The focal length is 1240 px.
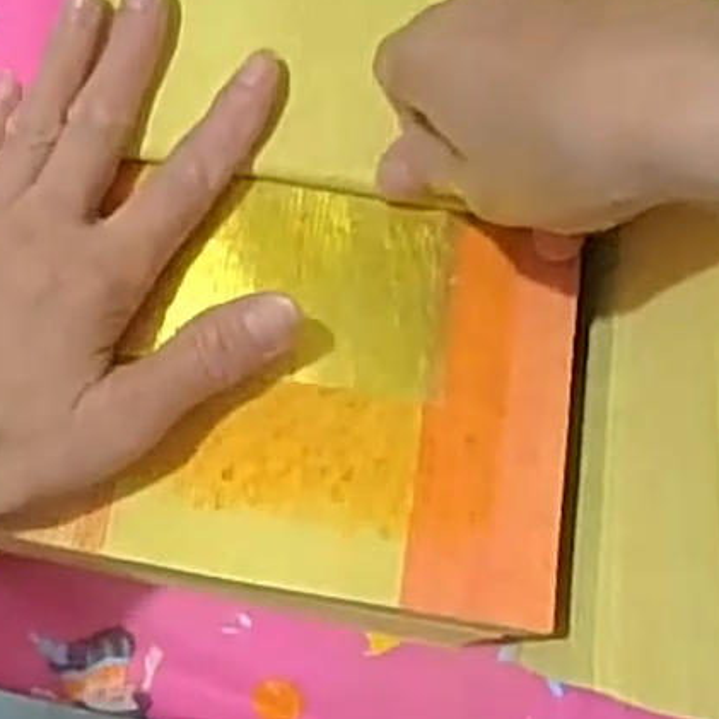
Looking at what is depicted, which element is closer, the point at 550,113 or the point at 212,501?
the point at 550,113

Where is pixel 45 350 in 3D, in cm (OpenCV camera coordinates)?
(-8.1, -0.2, 31.3)

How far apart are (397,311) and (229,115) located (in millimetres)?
75

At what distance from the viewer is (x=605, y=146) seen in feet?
0.879

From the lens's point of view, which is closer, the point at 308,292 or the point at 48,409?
the point at 48,409

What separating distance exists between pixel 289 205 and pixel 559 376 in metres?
0.092

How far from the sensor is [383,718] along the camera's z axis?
0.439 m

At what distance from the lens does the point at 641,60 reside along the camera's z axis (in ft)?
0.859

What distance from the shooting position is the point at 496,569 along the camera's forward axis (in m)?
0.345

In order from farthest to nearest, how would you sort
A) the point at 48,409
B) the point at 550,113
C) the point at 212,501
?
the point at 212,501 > the point at 48,409 > the point at 550,113

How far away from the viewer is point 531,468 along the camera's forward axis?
13.99 inches

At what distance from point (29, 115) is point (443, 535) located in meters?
0.168

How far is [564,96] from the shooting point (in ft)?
0.886

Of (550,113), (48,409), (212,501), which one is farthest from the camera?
(212,501)

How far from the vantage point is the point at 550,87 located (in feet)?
0.890

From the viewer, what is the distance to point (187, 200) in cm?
34.7

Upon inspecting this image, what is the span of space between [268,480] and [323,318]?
5.0cm

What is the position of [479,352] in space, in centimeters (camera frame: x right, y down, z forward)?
(3.4, -0.2, 36.5)

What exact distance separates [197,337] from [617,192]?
116 millimetres

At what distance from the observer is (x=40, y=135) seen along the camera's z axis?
0.351 metres

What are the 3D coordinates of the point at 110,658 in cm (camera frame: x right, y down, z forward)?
(-8.6, 10.3, 42.5)

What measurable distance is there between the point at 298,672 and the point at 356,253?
157 millimetres
